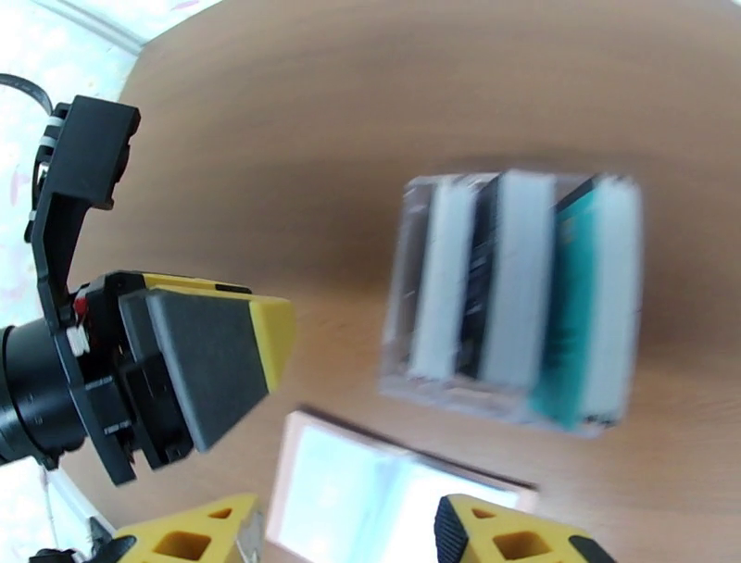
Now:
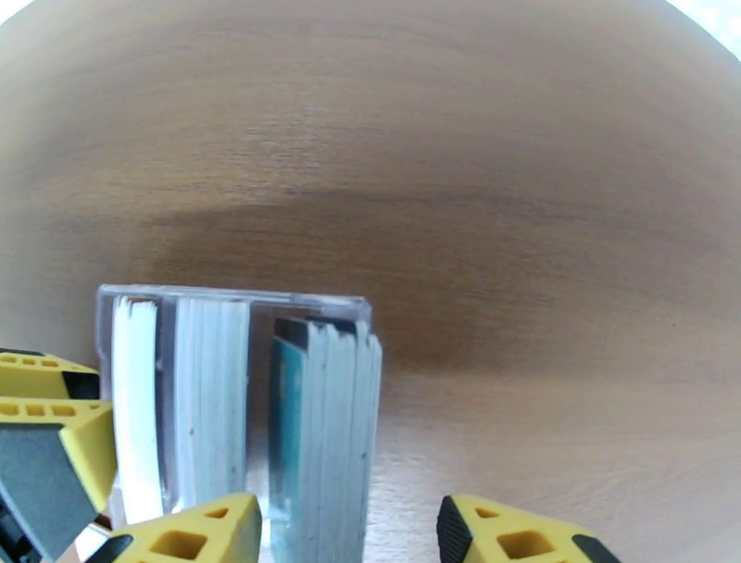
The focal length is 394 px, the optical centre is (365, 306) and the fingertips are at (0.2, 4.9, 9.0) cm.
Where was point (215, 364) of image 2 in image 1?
[533, 211]
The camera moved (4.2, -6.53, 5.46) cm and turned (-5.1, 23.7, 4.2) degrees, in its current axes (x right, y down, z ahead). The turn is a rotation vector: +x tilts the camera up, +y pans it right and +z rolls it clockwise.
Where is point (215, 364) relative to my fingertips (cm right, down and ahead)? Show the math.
In image 1: (533, 211)
Lens distortion: too large to triangulate
Estimated depth ≈ 9.9 cm
Right of the camera ≈ -4.0 cm
Down from the camera ≈ 1.6 cm
From the fingertips = (right, down, depth) - fingertips = (-4.0, 1.6, 9.9) - (0.2, 4.9, 9.0) = (-4.2, -3.3, 0.9) cm
Between the fingers? no
